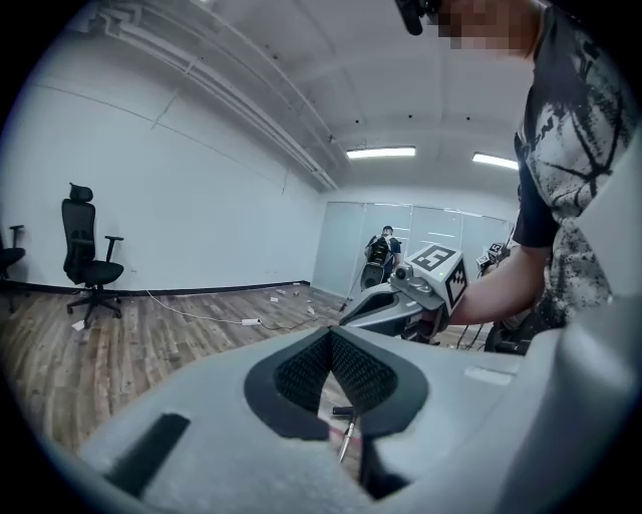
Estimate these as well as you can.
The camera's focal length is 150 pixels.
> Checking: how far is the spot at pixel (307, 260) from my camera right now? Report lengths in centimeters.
About 406.6 centimeters from the camera.
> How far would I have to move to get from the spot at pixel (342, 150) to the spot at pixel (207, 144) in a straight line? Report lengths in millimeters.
Roughly 2438 millimeters in a straight line.
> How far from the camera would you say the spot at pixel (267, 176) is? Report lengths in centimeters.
That's 265.0 centimeters.
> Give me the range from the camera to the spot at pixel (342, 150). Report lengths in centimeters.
It's roughly 274.5 centimeters from the lens.
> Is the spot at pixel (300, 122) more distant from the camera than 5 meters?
no
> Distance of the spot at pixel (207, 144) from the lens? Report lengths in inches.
It's 62.0 inches away.
